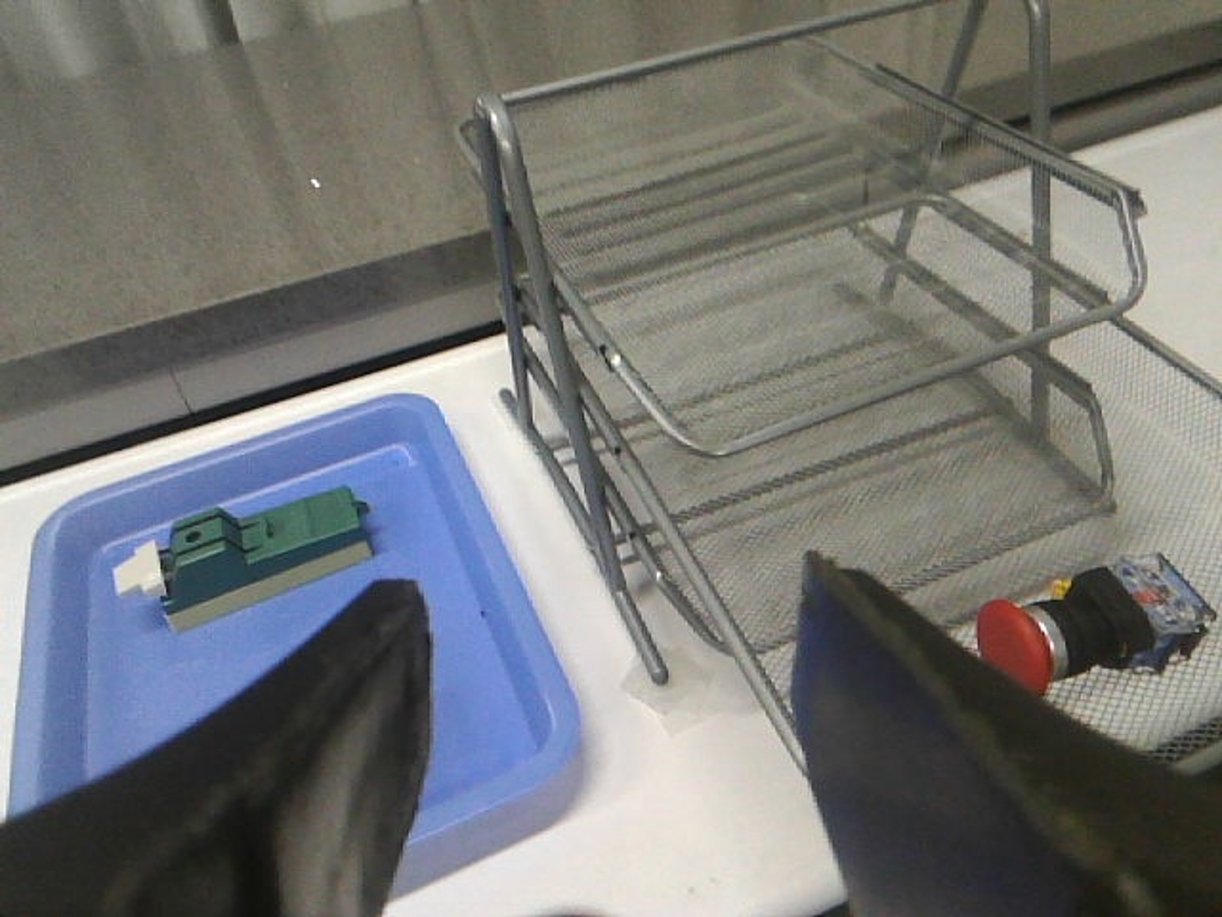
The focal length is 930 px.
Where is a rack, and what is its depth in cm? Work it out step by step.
Location: (718, 243)
Edge pixels: (539, 452), (1103, 322)
Size in the image = √((1103 − 539)² + (452 − 322)²) = 579 px
True size ≈ 33.4 cm
Depth = focal length × true size ÷ size in the image = 930 × 33.4 ÷ 579 = 53.6 cm
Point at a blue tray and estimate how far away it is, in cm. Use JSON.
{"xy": [111, 682], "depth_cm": 52.0}
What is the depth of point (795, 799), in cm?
43.5
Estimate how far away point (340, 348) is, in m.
0.713
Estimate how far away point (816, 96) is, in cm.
63.3
